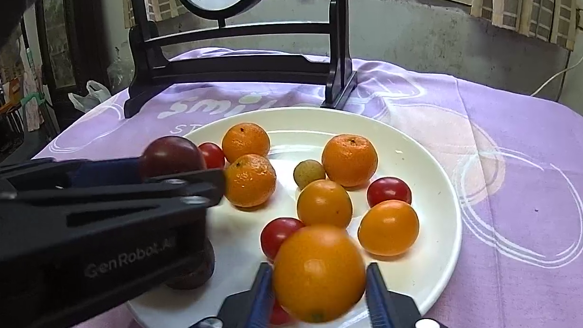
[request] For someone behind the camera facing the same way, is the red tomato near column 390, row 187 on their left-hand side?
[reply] no
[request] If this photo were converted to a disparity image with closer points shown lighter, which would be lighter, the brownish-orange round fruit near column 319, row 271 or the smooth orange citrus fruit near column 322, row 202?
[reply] the brownish-orange round fruit
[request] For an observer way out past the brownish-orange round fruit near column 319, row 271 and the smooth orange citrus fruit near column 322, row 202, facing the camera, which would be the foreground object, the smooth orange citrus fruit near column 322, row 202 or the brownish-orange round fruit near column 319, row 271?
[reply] the smooth orange citrus fruit
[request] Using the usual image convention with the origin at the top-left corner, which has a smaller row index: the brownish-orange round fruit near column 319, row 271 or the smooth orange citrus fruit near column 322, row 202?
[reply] the smooth orange citrus fruit
